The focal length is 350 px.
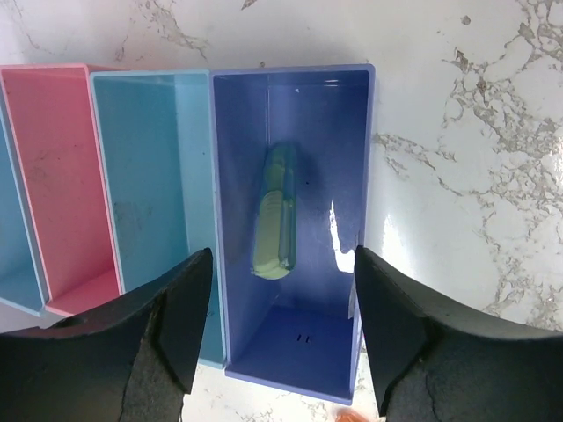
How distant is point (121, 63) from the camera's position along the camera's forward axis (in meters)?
0.259

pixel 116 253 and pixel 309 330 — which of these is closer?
pixel 116 253

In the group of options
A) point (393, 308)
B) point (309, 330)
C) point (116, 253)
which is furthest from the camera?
point (309, 330)

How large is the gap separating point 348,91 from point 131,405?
7.46 inches

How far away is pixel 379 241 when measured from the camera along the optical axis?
228 mm

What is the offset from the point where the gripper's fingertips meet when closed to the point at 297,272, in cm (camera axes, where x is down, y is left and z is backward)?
(2.6, -1.0, -10.6)

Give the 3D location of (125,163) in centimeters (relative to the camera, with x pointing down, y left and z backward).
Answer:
(-3.0, 9.8, -20.8)

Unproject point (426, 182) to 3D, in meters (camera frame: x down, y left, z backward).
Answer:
(-0.018, -0.084, -0.208)

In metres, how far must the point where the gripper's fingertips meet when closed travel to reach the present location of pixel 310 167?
0.095

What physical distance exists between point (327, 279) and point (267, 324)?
53mm

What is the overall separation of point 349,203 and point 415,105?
71 millimetres

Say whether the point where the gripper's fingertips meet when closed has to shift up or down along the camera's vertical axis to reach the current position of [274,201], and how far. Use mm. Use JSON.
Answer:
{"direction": "up", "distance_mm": 25}

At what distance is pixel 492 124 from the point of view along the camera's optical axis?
0.614 ft

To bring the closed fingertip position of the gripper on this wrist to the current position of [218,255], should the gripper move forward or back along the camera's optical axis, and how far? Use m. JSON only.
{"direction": "forward", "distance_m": 0.035}

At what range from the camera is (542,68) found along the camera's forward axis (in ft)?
0.567

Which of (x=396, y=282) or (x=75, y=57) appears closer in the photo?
(x=396, y=282)

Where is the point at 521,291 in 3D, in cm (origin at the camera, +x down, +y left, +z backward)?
(4.8, -14.2, -20.6)

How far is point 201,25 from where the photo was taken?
0.750ft

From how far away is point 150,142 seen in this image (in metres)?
0.227

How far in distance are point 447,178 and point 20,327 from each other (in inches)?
17.20

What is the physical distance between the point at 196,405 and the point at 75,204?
0.225m

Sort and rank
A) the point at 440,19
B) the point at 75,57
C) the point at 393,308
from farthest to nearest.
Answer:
the point at 75,57 → the point at 440,19 → the point at 393,308

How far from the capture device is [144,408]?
0.080 m

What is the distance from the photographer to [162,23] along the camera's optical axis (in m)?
0.238

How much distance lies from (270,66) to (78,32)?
0.164 meters

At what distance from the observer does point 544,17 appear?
167mm
